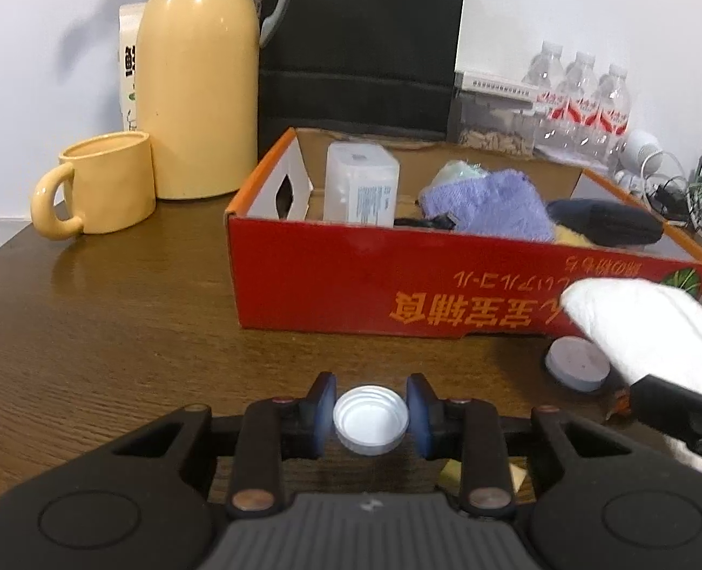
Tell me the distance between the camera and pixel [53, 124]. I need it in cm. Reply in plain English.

Judging by eye, pixel [53, 124] is 59.9 centimetres from the camera.

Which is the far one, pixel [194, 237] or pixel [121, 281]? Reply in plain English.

Comparing pixel [194, 237] with pixel [121, 281], the object at greater depth is pixel [194, 237].

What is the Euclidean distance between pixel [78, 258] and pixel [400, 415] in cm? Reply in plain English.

Pixel [78, 258] and pixel [400, 415] are 30.4 centimetres apart.

